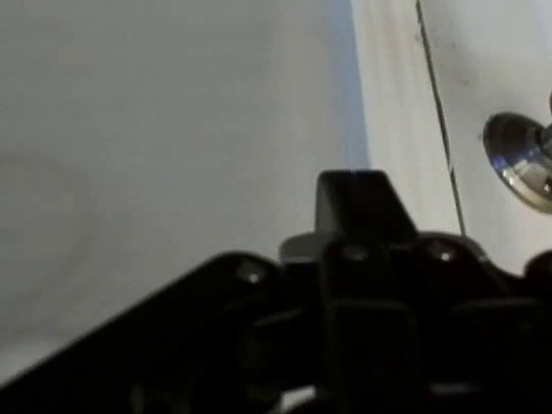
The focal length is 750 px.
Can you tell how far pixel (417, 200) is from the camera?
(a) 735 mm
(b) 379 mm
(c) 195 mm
b
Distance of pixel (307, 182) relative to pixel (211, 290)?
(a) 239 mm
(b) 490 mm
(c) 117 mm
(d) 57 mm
a
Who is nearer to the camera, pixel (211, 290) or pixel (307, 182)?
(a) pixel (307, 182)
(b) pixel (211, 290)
b
